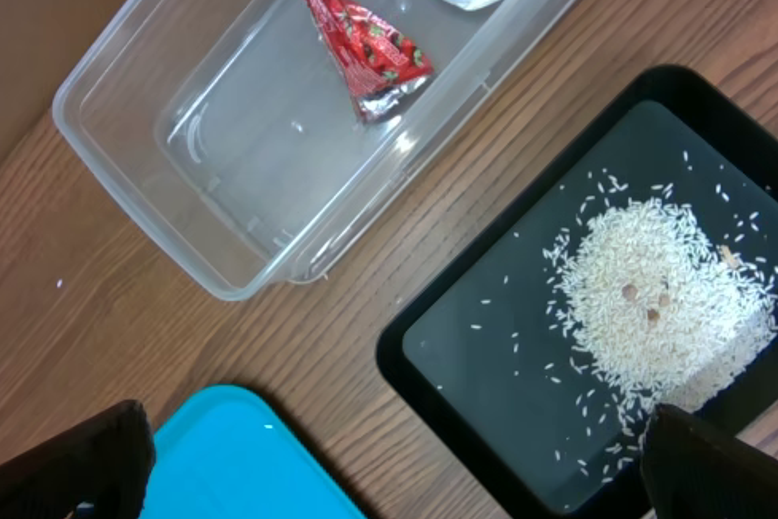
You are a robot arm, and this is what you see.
What is the lateral distance, with direction, from the gripper tips to the red wrapper at (x=384, y=62)? In mm, please. Left: 10 mm.
State the up/down offset of the red wrapper at (x=384, y=62) from the gripper's pointing line in the end effector's frame. In mm, please. Up: 35 mm.
